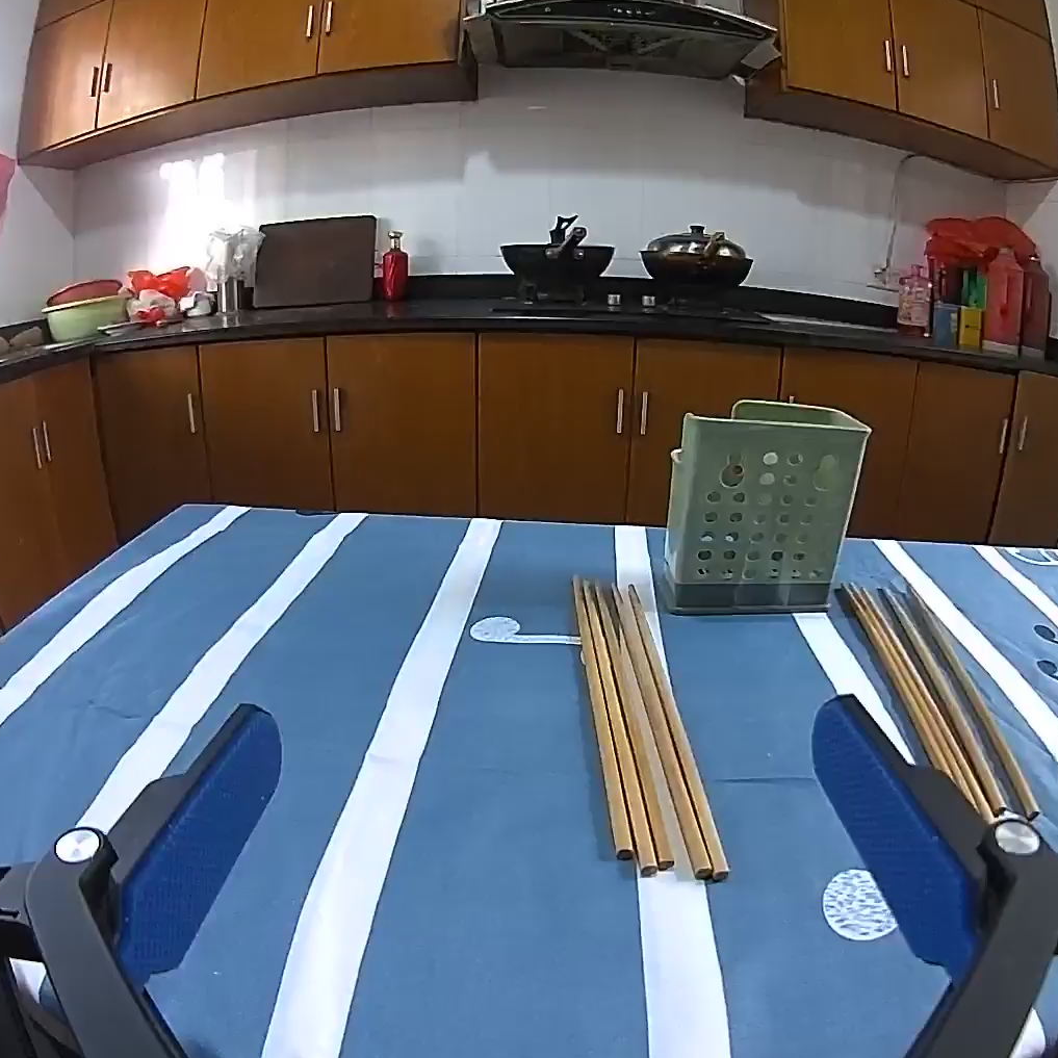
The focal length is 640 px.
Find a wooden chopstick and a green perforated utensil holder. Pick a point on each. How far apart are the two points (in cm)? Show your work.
Wooden chopstick: pixel (655, 661), depth ≈ 38.8 cm
Green perforated utensil holder: pixel (766, 482), depth ≈ 41.5 cm
Offset across the image ≈ 13.8 cm
Depth offset = 41.5 − 38.8 = 2.7 cm
Straight-line distance = √(offset across the image² + depth offset²) = √(13.8² + 2.7²) = 14.1 cm
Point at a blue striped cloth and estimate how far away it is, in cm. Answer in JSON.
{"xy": [424, 965], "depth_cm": 19.1}
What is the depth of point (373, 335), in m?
1.483
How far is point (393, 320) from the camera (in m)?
1.479
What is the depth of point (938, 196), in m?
1.824
